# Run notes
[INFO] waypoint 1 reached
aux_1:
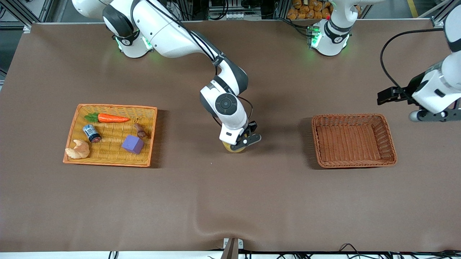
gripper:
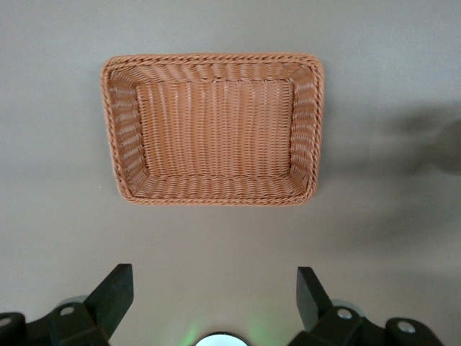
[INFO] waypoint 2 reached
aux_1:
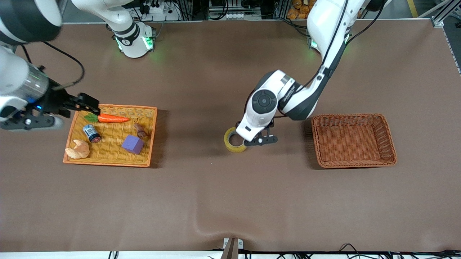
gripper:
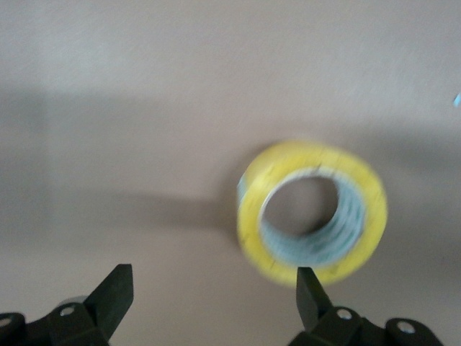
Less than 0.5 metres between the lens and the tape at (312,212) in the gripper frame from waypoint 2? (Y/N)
Y

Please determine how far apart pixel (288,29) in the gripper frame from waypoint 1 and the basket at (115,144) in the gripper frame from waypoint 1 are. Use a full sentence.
The Euclidean distance from pixel (288,29) in the gripper frame from waypoint 1 to the basket at (115,144) in the gripper frame from waypoint 1 measures 0.344 metres.

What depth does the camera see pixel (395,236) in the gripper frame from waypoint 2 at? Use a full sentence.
In camera coordinates, pixel (395,236) in the gripper frame from waypoint 2 has a depth of 0.258 metres.

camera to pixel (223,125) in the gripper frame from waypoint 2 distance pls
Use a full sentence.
The camera is separated from pixel (223,125) in the gripper frame from waypoint 2 by 0.232 metres.

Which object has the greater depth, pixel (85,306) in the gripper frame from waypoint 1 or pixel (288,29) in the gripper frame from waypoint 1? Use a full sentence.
Out of pixel (85,306) in the gripper frame from waypoint 1 and pixel (288,29) in the gripper frame from waypoint 1, the one further from the camera is pixel (288,29) in the gripper frame from waypoint 1.

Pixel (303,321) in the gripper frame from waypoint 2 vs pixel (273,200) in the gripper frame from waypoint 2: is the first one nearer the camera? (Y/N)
Y

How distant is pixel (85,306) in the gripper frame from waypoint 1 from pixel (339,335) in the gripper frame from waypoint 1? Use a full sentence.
Taking depth into account, pixel (339,335) in the gripper frame from waypoint 1 and pixel (85,306) in the gripper frame from waypoint 1 are 0.098 metres apart.

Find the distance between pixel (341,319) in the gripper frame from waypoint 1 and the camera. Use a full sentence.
The photo places pixel (341,319) in the gripper frame from waypoint 1 at a depth of 0.101 metres.

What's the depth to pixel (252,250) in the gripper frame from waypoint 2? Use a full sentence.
Pixel (252,250) in the gripper frame from waypoint 2 has a depth from the camera of 0.211 metres.

